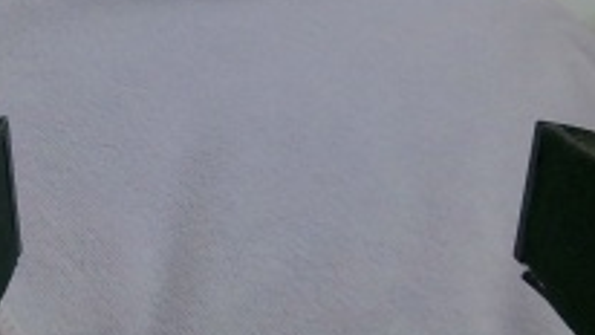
sensor-to-spot at (593, 82) distance ... 35.5 cm
range to the spot at (431, 223) ... 23.2 cm
real distance the spot at (431, 223) to the spot at (24, 264) ... 13.9 cm
measured depth of the spot at (310, 10) ... 30.0 cm
